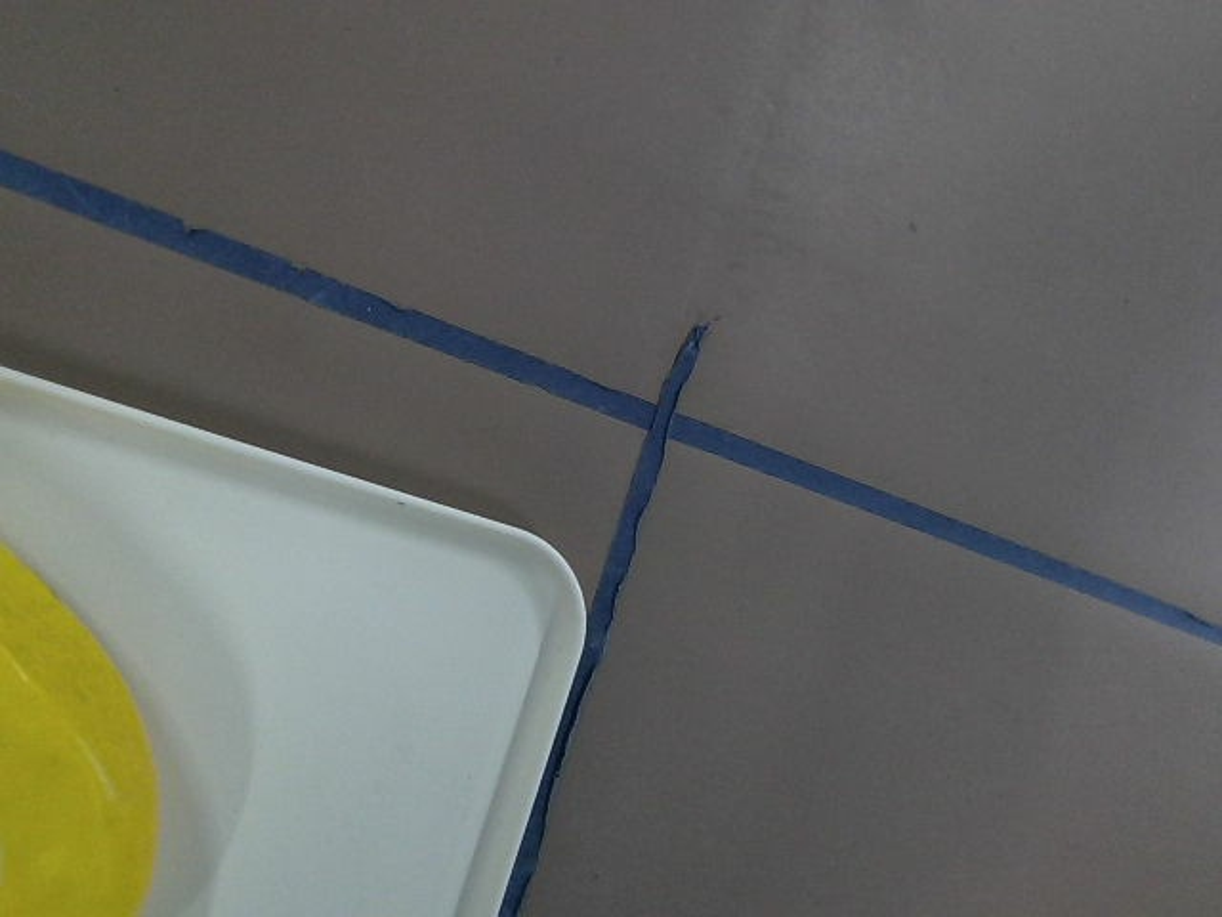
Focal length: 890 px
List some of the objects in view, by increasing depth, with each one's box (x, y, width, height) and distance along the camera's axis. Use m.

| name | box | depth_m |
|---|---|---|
| yellow plate | [0, 544, 157, 373] | 0.247 |
| white plastic tray | [0, 369, 584, 548] | 0.286 |

